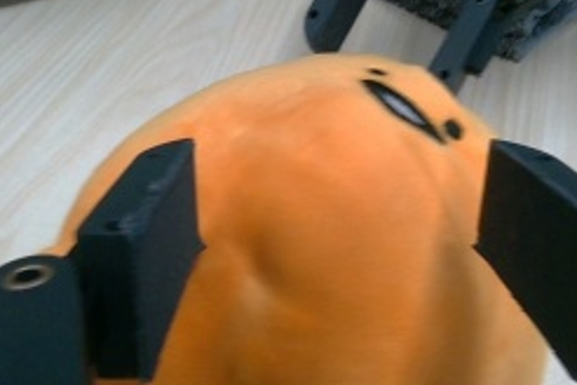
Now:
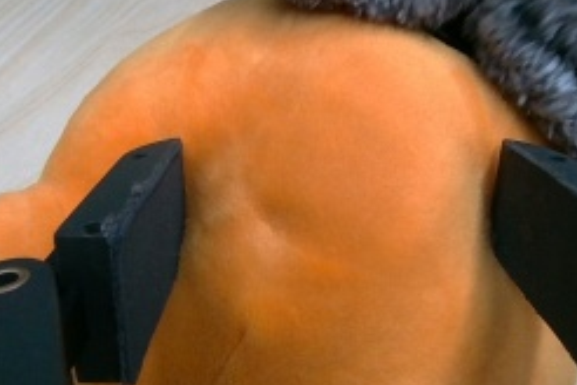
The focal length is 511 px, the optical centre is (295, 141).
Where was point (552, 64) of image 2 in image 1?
moved
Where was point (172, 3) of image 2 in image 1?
[177, 61]
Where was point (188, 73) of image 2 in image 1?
hidden
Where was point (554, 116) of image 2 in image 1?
moved
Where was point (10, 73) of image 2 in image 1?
[33, 138]
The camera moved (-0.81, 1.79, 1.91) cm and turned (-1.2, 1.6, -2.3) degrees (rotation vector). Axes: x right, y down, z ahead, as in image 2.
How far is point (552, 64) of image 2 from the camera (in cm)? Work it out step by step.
Match in image 1: it moved, so can't triangulate
Depth ≈ 10.3 cm
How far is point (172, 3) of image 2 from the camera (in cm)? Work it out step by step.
Match in image 1: (177, 61)
Lens distortion: small
With the camera's turn undone = (177, 61) rotated by (1.2, -1.6, 2.3) degrees = (165, 44)
Disparity in y = 44 − 3 = 41 px
Pixels from centre = 44 − 141 = -97 px
Depth = (focal length × move down − pixels from centre × move ahead) / disparity = (511 × 1.79 − (-97) × 1.91) / 41 = (914.69 − (-185.27)) / 41 = 1099.96 / 41 = 26.8 cm
